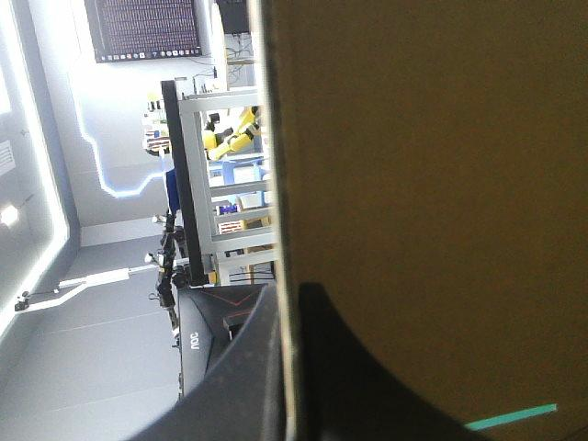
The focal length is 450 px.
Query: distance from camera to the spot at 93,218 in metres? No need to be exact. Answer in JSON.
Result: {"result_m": 5.7}
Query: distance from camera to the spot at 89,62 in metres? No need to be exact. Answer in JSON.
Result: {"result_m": 5.3}
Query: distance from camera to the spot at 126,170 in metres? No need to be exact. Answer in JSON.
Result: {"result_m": 5.7}
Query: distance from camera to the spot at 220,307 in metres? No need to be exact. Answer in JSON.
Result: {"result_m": 1.8}
